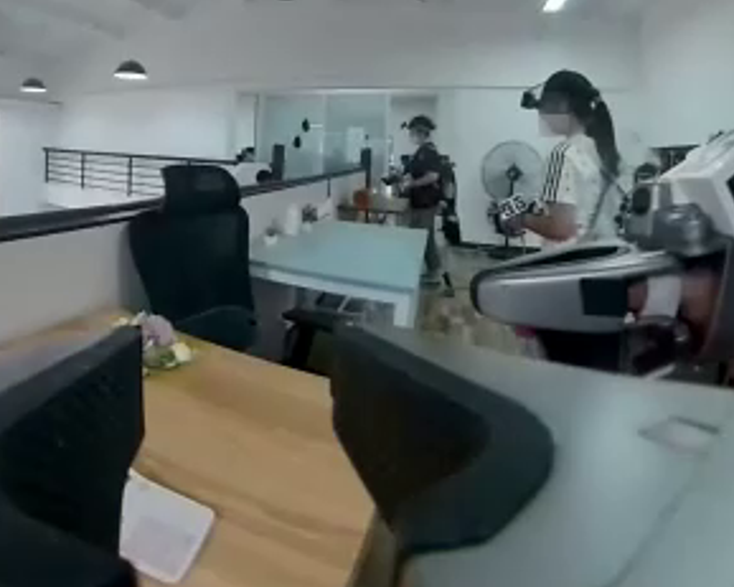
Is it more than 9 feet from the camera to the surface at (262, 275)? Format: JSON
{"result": false}
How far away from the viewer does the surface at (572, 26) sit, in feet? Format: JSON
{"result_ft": 14.6}
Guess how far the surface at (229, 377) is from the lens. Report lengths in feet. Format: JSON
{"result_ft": 2.6}
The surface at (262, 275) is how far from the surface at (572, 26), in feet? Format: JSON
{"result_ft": 18.4}
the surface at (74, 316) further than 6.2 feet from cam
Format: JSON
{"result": false}
